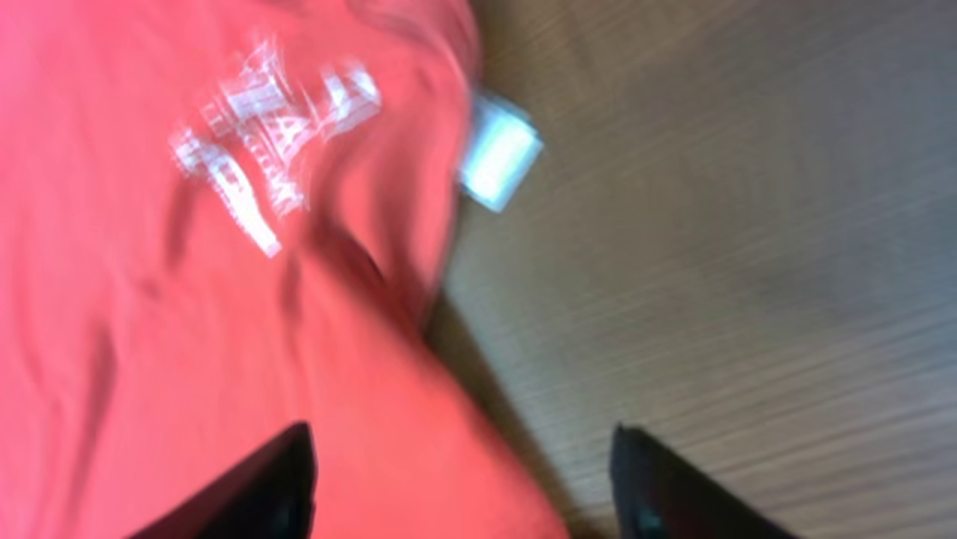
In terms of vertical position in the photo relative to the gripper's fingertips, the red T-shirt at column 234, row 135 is further up.
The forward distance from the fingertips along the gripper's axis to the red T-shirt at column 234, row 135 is 17.3 cm.
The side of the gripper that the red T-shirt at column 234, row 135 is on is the left.
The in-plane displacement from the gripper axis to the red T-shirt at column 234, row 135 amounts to 12.1 cm to the left and 3.2 cm up.
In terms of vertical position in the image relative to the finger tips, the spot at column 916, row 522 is further down.
